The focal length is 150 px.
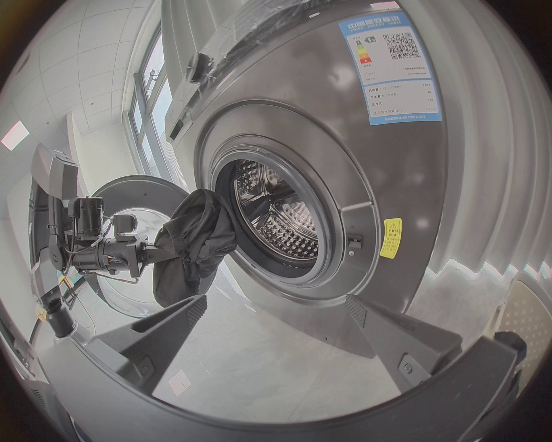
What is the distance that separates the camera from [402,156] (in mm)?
102

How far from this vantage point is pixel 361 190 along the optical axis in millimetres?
145

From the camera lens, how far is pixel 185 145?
322 mm

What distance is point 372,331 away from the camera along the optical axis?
0.206 feet

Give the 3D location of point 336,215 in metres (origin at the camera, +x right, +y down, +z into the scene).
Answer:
(0.078, -0.006, 0.186)

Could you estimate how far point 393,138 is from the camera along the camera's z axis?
10.0cm

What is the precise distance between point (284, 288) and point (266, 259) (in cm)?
9.9

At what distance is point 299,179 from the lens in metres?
0.191

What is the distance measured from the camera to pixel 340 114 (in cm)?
11.7

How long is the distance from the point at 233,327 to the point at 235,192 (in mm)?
577

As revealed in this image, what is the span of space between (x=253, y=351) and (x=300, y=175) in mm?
624

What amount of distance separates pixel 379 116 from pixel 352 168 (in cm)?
5.7

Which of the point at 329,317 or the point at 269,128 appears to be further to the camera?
the point at 329,317

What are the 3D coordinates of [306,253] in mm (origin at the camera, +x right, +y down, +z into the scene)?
(85, 91, 410)

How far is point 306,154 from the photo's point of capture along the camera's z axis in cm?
16.8

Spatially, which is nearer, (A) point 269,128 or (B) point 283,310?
(A) point 269,128

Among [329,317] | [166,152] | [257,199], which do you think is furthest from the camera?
[166,152]

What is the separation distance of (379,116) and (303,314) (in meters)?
0.459

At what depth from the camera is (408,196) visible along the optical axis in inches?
4.49

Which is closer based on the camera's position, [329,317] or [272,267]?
[329,317]

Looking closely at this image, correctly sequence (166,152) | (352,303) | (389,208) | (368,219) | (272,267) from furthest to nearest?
(166,152)
(272,267)
(368,219)
(389,208)
(352,303)

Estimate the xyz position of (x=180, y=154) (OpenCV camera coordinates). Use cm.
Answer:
(-28.1, -19.4, 36.8)

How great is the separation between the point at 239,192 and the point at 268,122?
0.934 ft
